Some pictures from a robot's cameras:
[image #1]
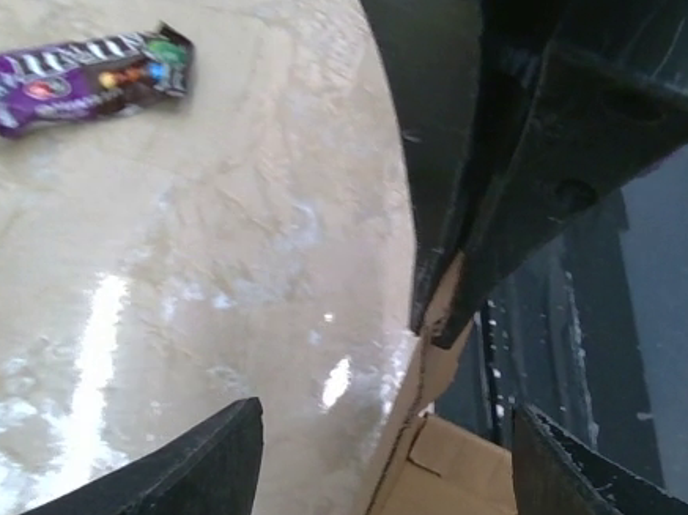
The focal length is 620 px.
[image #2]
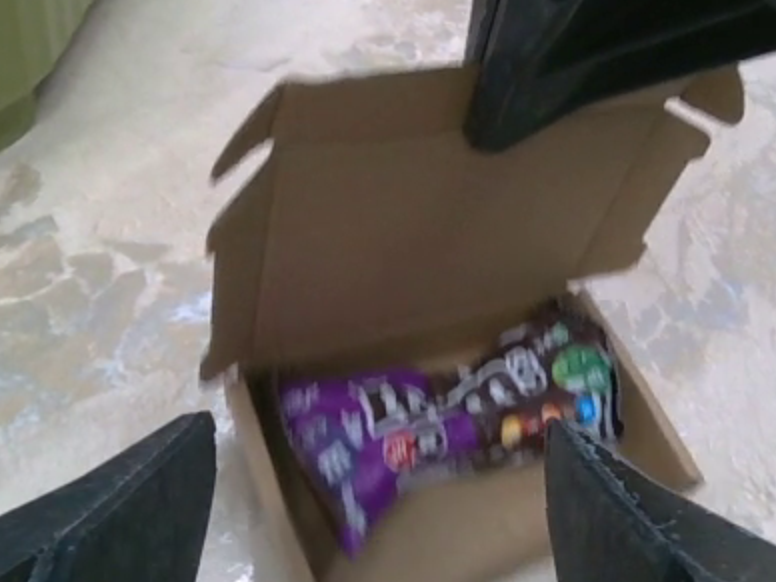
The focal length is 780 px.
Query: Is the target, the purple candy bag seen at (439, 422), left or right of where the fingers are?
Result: Right.
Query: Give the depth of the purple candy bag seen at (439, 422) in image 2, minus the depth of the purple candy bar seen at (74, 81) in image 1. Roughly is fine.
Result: -4 inches.
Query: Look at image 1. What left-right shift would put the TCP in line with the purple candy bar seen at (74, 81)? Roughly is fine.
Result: Left: 7 inches.
